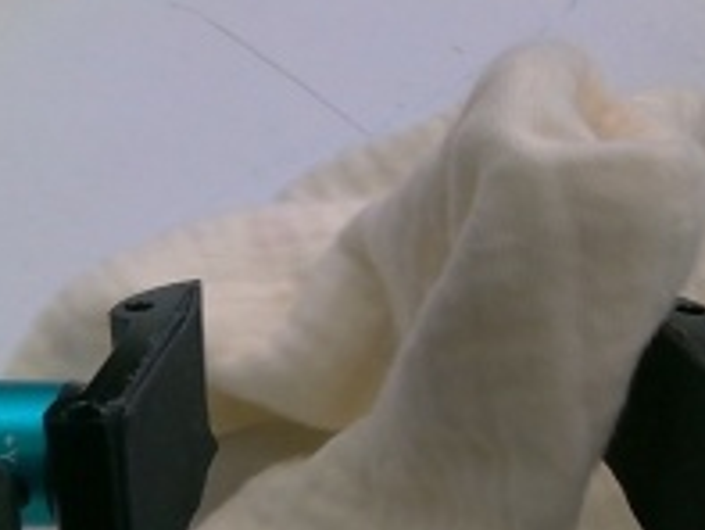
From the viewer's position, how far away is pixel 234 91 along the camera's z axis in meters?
0.251

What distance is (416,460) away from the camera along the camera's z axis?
9.3cm

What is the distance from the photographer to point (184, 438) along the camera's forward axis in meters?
0.087

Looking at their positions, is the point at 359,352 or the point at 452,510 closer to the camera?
the point at 452,510

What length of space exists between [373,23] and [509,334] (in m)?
0.215

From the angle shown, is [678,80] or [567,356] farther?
[678,80]

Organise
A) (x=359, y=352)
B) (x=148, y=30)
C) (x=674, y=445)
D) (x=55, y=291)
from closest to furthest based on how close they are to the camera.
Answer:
(x=674, y=445), (x=359, y=352), (x=55, y=291), (x=148, y=30)

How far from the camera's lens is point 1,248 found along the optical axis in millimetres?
202

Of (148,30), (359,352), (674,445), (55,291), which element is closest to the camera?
(674,445)

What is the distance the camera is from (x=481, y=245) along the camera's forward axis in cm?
8.7

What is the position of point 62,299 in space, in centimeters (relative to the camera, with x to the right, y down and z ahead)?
(-6.7, 0.8, 17.7)

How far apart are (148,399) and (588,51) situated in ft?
0.807

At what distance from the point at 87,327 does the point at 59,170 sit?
72 millimetres

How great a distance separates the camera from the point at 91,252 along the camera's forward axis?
0.668 feet

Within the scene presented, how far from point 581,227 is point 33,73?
21.5 cm

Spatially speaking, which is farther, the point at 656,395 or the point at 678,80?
the point at 678,80

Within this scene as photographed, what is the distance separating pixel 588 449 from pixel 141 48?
0.219m

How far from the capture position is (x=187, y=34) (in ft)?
0.879

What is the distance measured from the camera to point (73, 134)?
232 millimetres

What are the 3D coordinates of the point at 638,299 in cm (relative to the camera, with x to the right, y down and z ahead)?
(3.2, 0.4, 8.7)

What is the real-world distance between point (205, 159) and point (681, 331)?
16.7 centimetres

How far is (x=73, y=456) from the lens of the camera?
0.070 m

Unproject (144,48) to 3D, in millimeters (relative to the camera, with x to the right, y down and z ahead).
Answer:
(-70, -72, 261)
